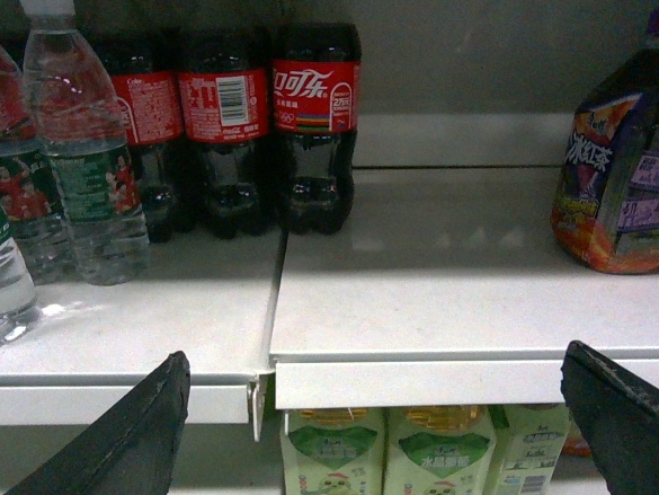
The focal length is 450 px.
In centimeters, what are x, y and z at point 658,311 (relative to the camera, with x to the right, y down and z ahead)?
(24.2, 4.7, 32.8)

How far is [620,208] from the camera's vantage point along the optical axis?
347 millimetres

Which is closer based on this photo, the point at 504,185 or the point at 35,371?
the point at 35,371

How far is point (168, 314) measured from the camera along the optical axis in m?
0.352

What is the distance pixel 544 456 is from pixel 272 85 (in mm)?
422

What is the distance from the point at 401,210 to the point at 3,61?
0.365 metres

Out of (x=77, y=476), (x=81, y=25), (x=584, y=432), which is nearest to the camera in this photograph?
(x=77, y=476)

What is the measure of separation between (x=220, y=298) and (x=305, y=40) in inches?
8.68

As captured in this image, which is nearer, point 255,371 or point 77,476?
point 77,476

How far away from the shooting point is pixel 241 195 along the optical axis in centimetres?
43.1

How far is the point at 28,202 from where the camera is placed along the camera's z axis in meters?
0.353

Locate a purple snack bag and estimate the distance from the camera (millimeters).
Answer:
[625,161], 335 millimeters

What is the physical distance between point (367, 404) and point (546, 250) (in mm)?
236

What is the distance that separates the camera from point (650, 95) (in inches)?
12.60

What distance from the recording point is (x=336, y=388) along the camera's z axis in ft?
0.930

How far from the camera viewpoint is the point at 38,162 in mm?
351

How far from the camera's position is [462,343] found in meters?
0.298

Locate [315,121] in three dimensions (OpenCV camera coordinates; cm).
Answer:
(-1.1, -10.7, 38.6)
